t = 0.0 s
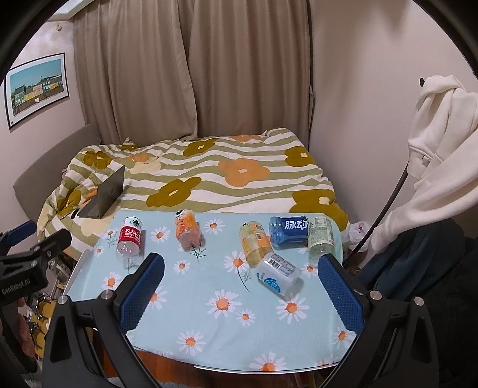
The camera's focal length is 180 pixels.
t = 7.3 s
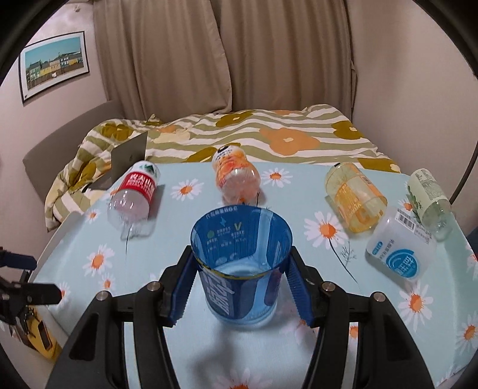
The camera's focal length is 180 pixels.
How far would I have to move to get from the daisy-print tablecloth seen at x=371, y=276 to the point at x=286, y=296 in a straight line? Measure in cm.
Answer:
10
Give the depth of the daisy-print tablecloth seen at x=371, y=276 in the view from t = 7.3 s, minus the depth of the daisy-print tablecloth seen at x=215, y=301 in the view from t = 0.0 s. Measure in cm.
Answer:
-17
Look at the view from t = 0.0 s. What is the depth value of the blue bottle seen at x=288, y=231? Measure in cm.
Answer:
39
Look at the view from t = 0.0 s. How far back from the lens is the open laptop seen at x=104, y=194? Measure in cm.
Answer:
79
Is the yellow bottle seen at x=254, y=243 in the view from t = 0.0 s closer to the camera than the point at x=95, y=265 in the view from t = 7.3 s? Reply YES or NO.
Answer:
NO.
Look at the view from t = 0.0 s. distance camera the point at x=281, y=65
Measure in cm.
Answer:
118
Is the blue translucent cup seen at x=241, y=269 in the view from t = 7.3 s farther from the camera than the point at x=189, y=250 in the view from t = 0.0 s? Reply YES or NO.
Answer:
NO.
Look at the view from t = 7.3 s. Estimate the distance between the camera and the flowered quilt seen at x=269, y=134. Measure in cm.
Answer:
84
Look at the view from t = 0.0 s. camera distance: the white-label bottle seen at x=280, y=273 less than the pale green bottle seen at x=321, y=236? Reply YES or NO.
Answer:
YES.
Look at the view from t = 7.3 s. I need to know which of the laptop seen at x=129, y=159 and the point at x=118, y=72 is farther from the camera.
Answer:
point at x=118, y=72
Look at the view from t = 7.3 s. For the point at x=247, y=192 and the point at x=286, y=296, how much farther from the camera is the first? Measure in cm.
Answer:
9
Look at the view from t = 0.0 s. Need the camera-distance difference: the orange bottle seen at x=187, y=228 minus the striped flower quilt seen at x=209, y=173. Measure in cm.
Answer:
-56
